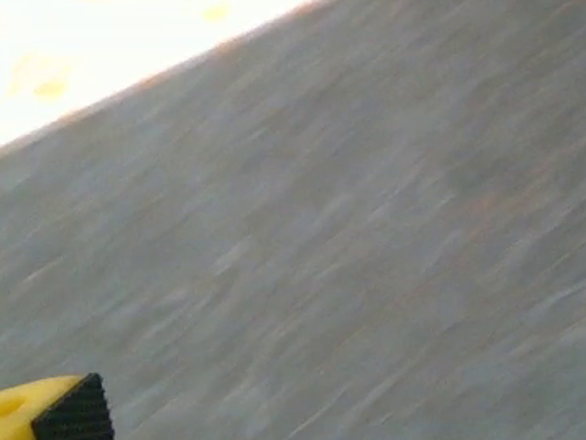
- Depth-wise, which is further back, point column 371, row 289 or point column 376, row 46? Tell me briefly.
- Point column 376, row 46 is more distant.
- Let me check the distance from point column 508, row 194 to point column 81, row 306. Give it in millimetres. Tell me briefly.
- The distance is about 253 mm.
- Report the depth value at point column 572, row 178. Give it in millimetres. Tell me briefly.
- Somewhere near 326 mm.
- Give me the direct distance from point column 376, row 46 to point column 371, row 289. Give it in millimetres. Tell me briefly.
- The distance is about 209 mm.
